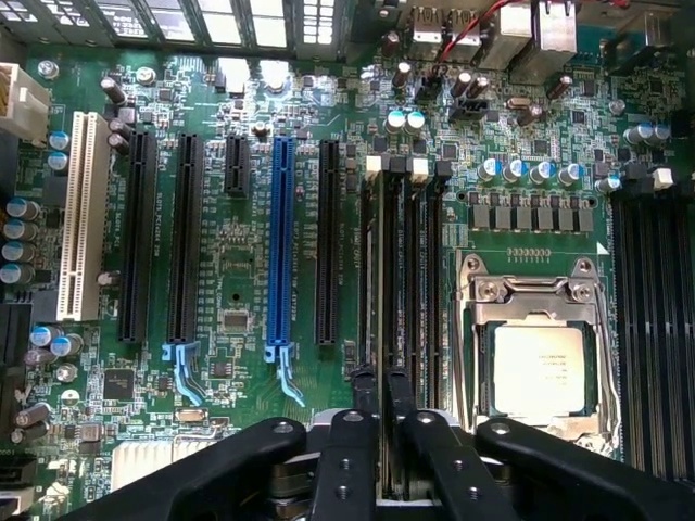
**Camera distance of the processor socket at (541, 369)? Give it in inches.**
Roughly 7 in.

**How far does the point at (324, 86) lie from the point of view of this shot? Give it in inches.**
Roughly 8 in.

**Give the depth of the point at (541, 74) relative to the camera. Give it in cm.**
Roughly 20 cm.

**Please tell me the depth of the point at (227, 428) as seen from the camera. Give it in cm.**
Roughly 18 cm.

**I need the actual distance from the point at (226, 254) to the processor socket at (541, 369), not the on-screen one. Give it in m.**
Roughly 0.15 m.

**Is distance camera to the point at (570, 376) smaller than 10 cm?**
No.

